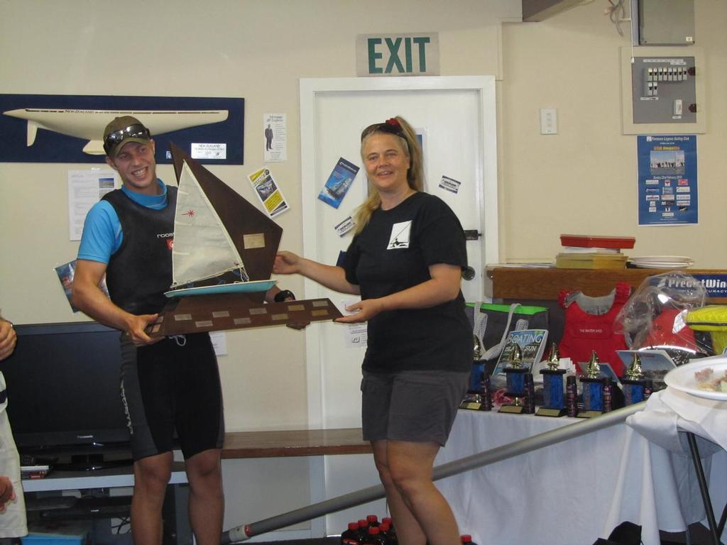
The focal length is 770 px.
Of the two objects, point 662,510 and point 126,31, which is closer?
point 662,510

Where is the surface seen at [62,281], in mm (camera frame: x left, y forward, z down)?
(1375, 3521, 41)

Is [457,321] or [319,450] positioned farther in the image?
[319,450]

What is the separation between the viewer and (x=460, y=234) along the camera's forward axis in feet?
7.03

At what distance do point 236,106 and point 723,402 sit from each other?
262 centimetres

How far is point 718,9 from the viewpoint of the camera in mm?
3910

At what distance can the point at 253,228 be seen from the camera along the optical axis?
7.64 feet

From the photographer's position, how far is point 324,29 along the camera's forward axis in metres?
3.65

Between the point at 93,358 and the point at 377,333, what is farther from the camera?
the point at 93,358

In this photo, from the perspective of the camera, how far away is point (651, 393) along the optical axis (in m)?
2.17

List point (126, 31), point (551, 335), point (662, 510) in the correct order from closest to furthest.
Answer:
1. point (662, 510)
2. point (551, 335)
3. point (126, 31)

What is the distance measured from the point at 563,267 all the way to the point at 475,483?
3.75ft

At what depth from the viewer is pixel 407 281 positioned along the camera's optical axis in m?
2.15

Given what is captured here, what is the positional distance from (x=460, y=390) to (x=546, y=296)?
3.77 ft

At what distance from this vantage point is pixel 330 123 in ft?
12.2

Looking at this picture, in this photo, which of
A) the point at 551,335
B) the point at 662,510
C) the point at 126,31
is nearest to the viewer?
the point at 662,510

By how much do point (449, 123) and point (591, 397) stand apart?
1.87 m

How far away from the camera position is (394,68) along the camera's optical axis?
12.1ft

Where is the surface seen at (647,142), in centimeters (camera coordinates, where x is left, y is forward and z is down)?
(-142, 385, -65)

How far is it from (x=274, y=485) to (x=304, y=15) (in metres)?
2.23

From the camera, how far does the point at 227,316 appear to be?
2096 mm

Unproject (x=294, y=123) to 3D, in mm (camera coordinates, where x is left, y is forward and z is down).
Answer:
(327, 3633, -702)

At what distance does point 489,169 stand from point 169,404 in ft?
6.80
